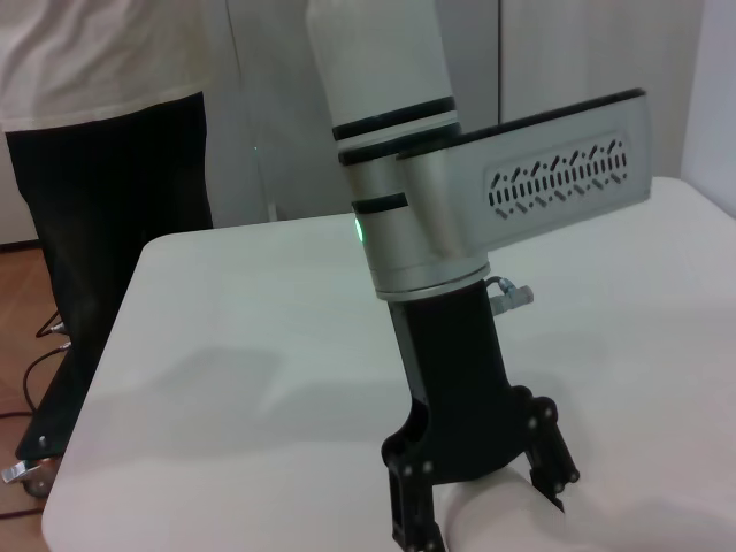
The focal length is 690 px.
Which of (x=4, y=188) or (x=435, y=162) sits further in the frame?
(x=4, y=188)

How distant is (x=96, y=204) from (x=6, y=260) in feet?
4.68

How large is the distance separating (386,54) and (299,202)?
1.39 m

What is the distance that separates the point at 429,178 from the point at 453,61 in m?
1.32

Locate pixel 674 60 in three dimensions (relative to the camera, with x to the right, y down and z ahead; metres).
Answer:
(0.341, -0.249, 0.804)

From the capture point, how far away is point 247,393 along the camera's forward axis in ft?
1.70

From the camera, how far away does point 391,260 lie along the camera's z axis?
279 mm

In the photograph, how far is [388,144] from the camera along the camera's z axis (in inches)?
10.46

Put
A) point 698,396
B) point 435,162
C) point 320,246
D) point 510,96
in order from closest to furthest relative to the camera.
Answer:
point 435,162 → point 698,396 → point 320,246 → point 510,96

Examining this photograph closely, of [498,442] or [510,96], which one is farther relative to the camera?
[510,96]

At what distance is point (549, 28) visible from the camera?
1199 mm

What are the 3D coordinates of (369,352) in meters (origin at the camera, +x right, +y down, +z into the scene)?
(-0.005, 0.059, 0.552)

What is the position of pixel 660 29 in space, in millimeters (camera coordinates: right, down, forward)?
(334, -292, 825)

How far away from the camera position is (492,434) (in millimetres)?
303

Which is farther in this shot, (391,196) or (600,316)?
(600,316)

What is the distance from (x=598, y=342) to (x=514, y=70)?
3.275 feet

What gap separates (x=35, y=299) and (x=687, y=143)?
196.8cm

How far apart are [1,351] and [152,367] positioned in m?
1.64

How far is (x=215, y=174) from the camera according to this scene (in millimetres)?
1566

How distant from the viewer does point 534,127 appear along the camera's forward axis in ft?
0.86

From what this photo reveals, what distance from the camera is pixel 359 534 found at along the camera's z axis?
40.7cm

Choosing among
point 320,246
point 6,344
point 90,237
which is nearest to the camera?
point 320,246

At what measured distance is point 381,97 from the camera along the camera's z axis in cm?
26.3
